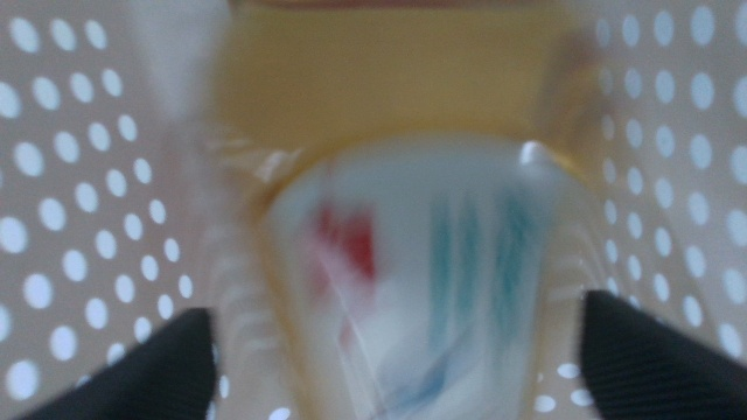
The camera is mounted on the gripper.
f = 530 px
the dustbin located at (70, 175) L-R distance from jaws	10.7 centimeters left
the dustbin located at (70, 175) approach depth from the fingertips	7.3 centimeters
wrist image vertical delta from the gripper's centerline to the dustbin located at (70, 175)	1.6 centimeters up
